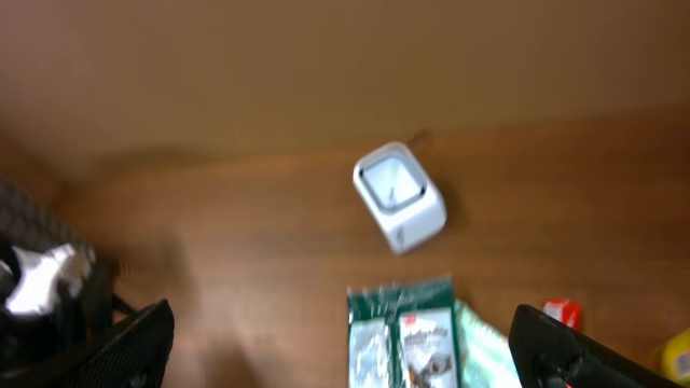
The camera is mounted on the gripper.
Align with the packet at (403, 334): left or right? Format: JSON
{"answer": "right"}
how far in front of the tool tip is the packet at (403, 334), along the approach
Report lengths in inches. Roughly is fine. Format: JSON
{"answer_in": 9}
